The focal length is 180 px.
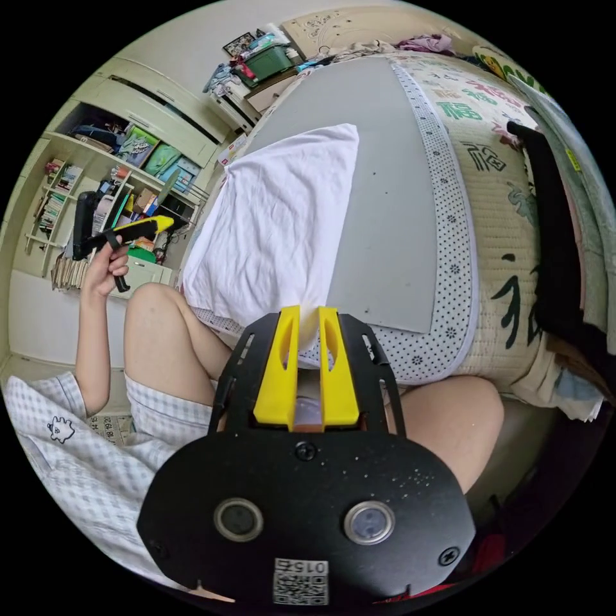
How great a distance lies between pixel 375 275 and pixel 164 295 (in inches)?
15.79

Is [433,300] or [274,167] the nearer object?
[433,300]

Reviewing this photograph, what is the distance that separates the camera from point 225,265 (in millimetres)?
257

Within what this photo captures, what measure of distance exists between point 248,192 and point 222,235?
9.1 cm

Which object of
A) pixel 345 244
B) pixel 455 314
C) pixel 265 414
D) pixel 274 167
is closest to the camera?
pixel 265 414

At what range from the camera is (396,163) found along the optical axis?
168mm

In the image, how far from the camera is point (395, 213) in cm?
16.1

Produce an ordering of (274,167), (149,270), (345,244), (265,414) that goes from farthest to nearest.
(149,270) > (274,167) > (345,244) > (265,414)

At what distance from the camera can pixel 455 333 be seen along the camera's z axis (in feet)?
0.42

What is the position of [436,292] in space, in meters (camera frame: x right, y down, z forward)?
(0.121, -0.017, 0.141)

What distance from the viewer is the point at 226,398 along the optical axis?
0.06 m

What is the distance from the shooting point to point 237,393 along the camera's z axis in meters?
0.07

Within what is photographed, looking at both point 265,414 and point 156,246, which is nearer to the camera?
point 265,414

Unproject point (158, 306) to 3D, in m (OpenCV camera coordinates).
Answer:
(-0.303, -0.009, 0.295)

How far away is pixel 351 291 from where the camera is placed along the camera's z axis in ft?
0.57

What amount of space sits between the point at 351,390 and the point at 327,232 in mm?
171

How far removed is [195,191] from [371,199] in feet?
7.51

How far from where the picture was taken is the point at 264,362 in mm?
78

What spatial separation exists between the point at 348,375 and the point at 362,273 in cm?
12.2

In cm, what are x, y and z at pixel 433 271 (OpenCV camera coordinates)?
(12.0, -3.7, 14.3)

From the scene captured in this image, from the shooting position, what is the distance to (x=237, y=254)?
25.0cm

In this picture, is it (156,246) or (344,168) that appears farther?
(156,246)

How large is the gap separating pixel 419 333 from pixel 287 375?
13.3cm
